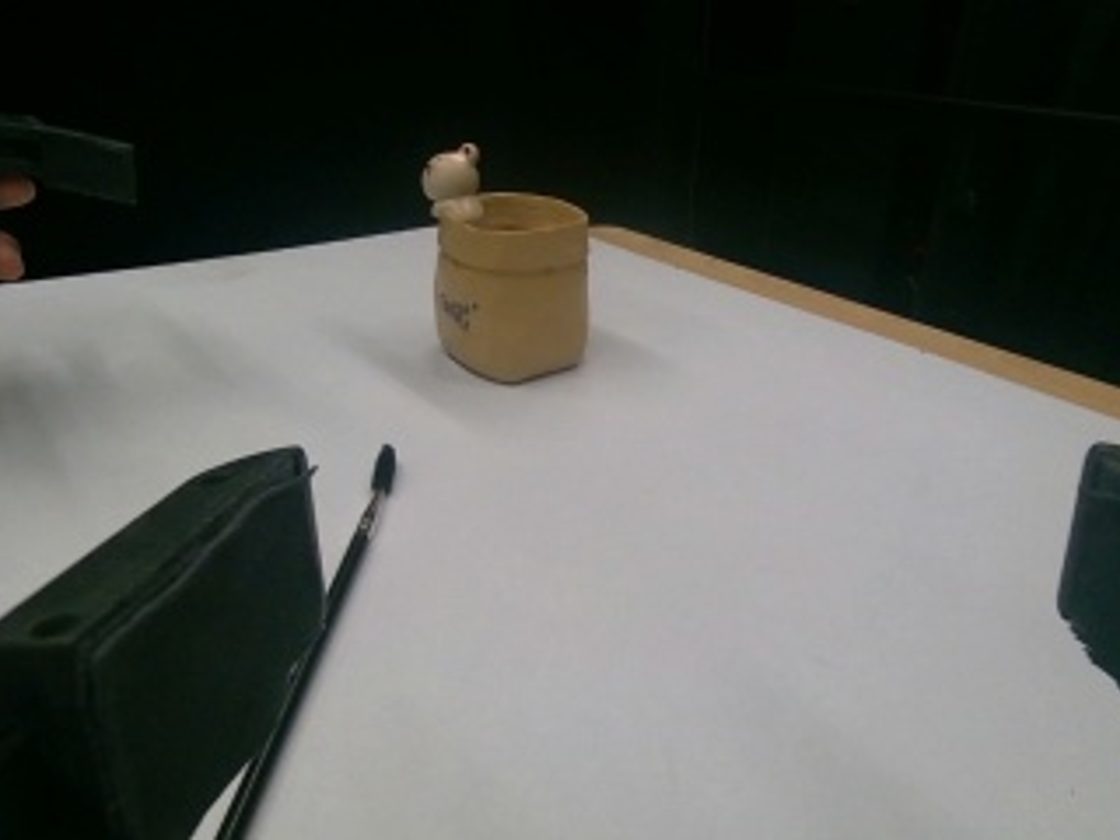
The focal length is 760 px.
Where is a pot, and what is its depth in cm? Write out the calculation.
Pixel: (512, 285)
Edge pixels: (434, 270), (587, 254)
Size in pixels = √((587 − 434)² + (270 − 254)²) = 154 px
Actual size ≈ 7.7 cm
Depth = focal length × actual size / size in pixels = 760 × 7.7 / 154 = 38.0 cm
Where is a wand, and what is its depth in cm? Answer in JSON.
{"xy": [362, 540], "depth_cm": 25.7}
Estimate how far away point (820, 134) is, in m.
1.464
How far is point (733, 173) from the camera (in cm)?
154.5
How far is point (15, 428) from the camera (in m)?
0.316
